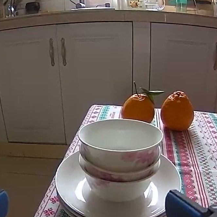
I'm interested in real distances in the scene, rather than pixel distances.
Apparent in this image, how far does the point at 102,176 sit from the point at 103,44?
96.5 cm

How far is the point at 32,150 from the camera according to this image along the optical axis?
1408 millimetres

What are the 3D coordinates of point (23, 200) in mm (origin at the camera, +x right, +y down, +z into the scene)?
(-424, 459, 1097)

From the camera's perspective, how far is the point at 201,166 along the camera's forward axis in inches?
17.02

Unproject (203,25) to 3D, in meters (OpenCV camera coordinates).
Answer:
(0.462, -0.406, 1.061)

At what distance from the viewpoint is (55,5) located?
5.044ft

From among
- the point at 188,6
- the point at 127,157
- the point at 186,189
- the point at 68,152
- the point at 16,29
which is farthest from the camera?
the point at 188,6

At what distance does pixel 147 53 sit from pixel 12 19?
2.278 ft

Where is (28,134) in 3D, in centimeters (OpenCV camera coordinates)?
(-47.7, 15.2, 137.6)

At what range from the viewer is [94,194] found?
32.3 cm

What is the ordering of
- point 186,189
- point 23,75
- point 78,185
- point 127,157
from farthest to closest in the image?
point 23,75 > point 186,189 > point 78,185 > point 127,157

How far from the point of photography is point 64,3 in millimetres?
1532

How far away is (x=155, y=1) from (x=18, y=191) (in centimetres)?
124.8

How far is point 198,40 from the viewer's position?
1116 millimetres

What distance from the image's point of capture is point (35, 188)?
1183mm

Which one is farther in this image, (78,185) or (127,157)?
(78,185)

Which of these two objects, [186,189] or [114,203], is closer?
[114,203]

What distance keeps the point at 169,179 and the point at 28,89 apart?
1084 mm

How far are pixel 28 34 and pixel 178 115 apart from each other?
3.020ft

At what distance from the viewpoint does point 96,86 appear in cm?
124.2

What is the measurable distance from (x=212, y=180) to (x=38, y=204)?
93.2 centimetres

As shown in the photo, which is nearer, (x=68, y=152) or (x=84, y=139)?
(x=84, y=139)

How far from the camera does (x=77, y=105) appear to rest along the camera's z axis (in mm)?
1287
